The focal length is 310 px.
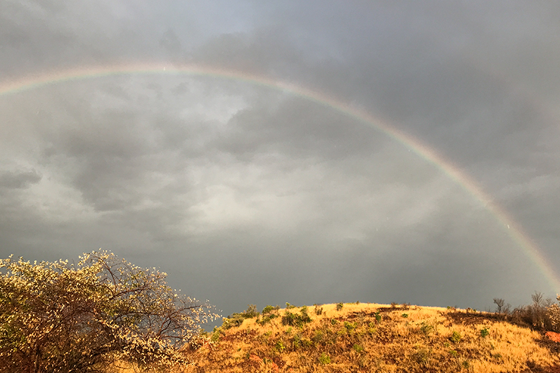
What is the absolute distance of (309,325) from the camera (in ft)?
117

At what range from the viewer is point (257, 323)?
40.7 m

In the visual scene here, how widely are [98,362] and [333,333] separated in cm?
2190

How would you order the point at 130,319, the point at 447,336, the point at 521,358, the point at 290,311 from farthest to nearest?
the point at 290,311 > the point at 447,336 > the point at 521,358 > the point at 130,319

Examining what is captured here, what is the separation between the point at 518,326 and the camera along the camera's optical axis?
97.5ft

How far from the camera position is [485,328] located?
28.3 metres

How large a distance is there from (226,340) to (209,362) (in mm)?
5820

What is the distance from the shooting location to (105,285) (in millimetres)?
17084

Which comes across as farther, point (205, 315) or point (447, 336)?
point (447, 336)

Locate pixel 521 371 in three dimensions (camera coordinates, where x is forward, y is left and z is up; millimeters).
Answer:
(19299, -15051, -11528)

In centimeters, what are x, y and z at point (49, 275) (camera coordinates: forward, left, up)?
(1580, 1173, -452)

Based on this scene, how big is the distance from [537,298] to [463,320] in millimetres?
10512

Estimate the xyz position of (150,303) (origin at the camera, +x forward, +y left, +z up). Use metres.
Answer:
(17.84, 7.42, -6.77)

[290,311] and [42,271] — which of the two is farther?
[290,311]

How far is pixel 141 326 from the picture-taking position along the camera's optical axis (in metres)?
17.1

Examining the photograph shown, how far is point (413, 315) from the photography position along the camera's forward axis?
117 feet

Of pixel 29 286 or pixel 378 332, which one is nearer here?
pixel 29 286

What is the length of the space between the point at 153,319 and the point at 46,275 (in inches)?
232

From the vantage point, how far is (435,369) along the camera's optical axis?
2133cm

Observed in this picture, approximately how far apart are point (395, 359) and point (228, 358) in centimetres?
1562

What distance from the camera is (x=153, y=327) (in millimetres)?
17453

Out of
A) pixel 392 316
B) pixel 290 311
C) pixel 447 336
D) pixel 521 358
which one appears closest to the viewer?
pixel 521 358

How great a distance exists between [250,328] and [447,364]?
943 inches
